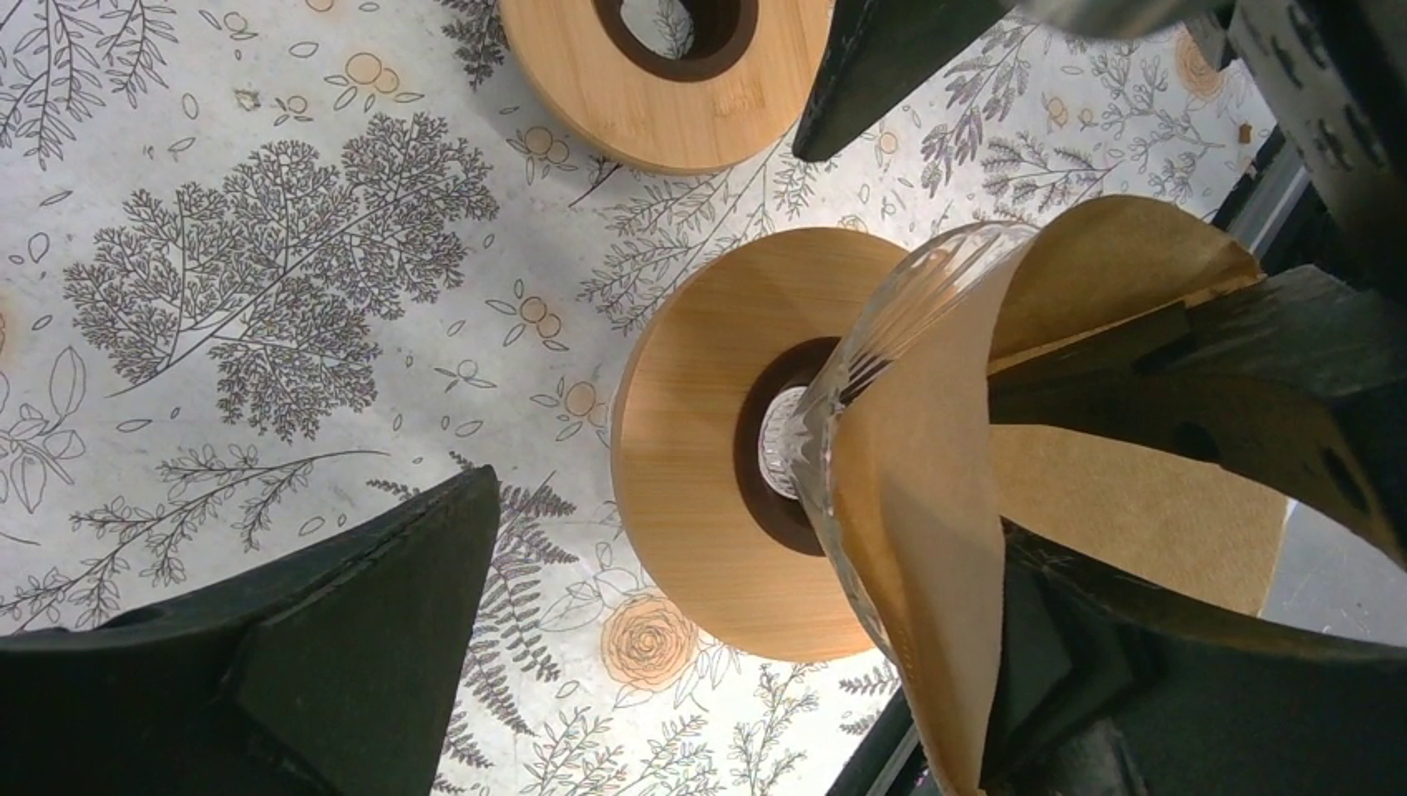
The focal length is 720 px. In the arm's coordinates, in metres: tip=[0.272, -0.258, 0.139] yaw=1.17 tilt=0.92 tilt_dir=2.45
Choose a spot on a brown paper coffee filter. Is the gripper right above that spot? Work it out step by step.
Brown paper coffee filter: pixel (1140, 506)
Spot straight below the gripper: (653, 480)
Offset right in the picture ≈ 0.085 m
Offset up in the picture ≈ -0.003 m
Picture right, in the arm's axes = (cos(yaw), sin(yaw)) = (cos(1.17), sin(1.17)) = (0.390, 0.921)
Picture up, in the arm's axes = (-sin(yaw), cos(yaw)) = (-0.921, 0.390)
Move = offset right * picture right + offset up * picture up = 0.085 * (0.390, 0.921) + (-0.003) * (-0.921, 0.390) = (0.036, 0.077) m
Goal = tip + move = (0.272, -0.258) + (0.036, 0.077) = (0.308, -0.181) m
Length of the move = sqrt(0.036^2 + 0.077^2) = 0.085 m
Lined up (within 0.02 m)? 0.085 >= 0.02, so no
